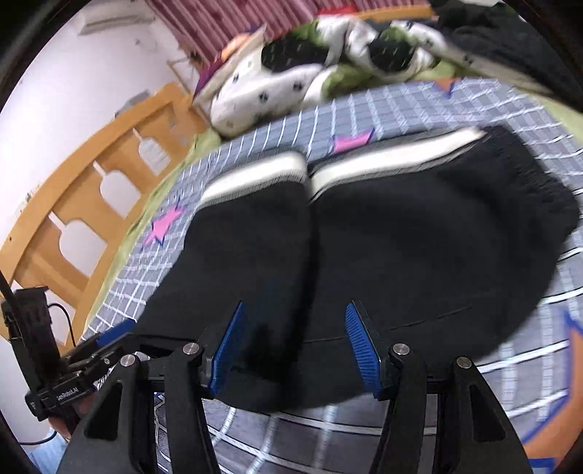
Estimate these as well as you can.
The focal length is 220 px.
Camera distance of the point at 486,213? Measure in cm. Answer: Looks like 13 cm.
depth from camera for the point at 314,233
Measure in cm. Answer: 20 cm.
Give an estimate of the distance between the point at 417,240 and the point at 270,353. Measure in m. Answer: About 0.13 m.
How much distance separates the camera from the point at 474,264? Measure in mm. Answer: The point at 474,264 sits about 123 mm away.
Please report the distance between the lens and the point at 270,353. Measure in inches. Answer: 5 in from the camera.
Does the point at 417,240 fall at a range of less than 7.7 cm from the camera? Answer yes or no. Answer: No.
